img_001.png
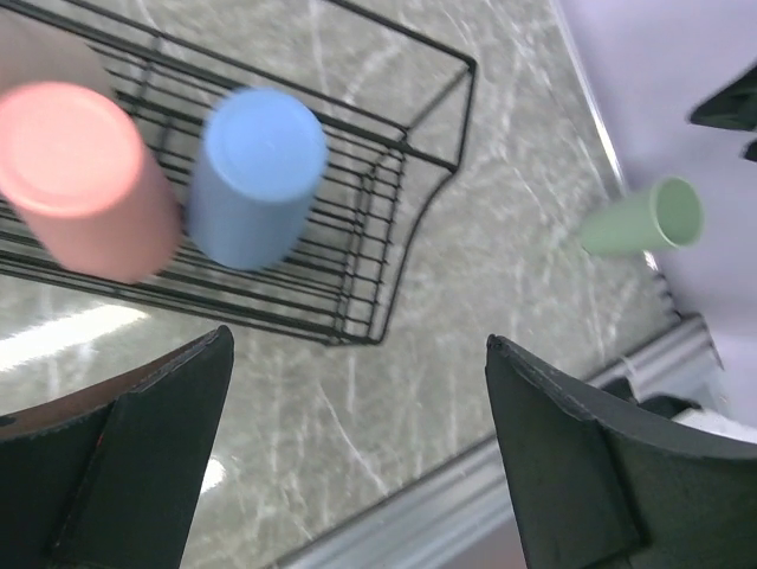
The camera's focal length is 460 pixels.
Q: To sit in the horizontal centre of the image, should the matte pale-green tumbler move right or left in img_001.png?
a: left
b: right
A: a
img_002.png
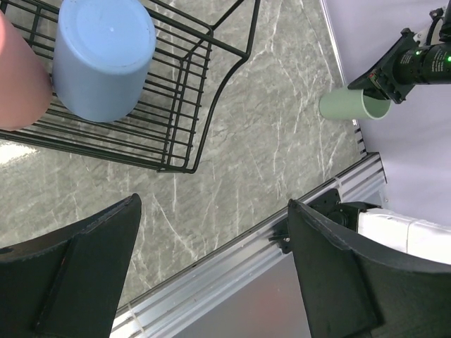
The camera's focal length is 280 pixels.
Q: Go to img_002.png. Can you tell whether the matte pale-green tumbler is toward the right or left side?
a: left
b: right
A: b
